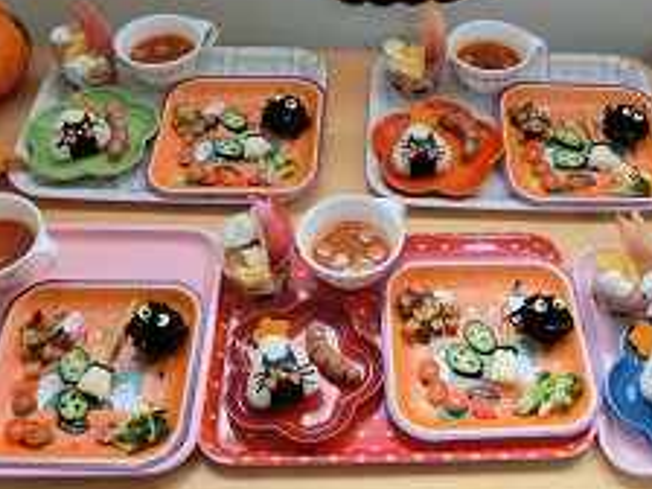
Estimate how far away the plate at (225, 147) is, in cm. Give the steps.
Endpoints: (153, 143), (322, 143)
Real size ≈ 20.5 cm
Size in the image = 322 - 153 = 169 px
Focal length ≈ 840 px
Distance from the camera = focal length × real size / size in the image = 840 × 20.5 / 169 = 101.9 cm
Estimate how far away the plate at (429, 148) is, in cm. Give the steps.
Endpoints: (371, 146), (503, 146)
Real size ≈ 15.7 cm
Size in the image = 503 - 371 = 132 px
Distance from the camera = focal length × real size / size in the image = 840 × 15.7 / 132 = 99.9 cm
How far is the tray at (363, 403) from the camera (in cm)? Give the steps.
Endpoints: (199, 430), (591, 422)
Real size ≈ 37.4 cm
Size in the image = √((591 - 199)² + (430 - 422)²) = 392 px
Distance from the camera = focal length × real size / size in the image = 840 × 37.4 / 392 = 80.1 cm
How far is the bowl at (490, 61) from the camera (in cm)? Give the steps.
Endpoints: (446, 50), (546, 50)
Real size ≈ 12.4 cm
Size in the image = 546 - 446 = 100 px
Distance from the camera = focal length × real size / size in the image = 840 × 12.4 / 100 = 104.2 cm
